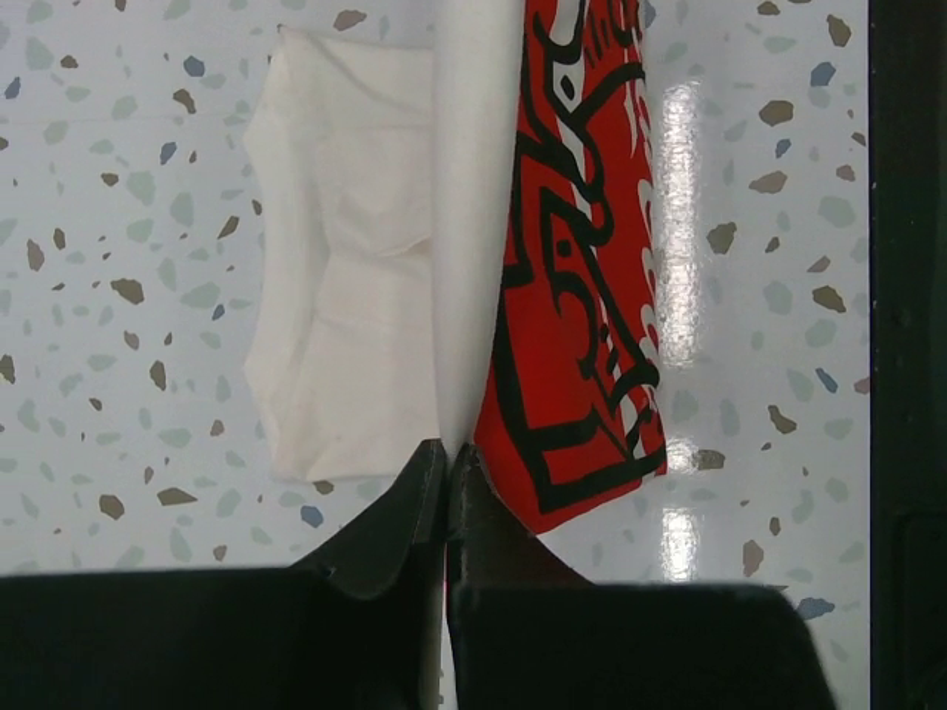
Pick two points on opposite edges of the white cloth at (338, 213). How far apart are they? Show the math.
Physical size ≈ 27.0 cm
Opposite edges: (336, 41), (343, 477)
Size in the image = √((343 − 336)² + (477 − 41)²) = 436 px
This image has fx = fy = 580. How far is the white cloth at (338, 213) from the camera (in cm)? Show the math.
Distance = focal length × physical size ÷ size in the image = 580 × 27.0 ÷ 436 = 35.9 cm
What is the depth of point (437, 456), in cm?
13.0
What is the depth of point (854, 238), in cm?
32.3
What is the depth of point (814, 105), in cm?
32.6
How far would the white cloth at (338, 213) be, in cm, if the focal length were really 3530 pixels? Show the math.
Distance = focal length × physical size ÷ size in the image = 3530 × 27.0 ÷ 436 = 218.6 cm
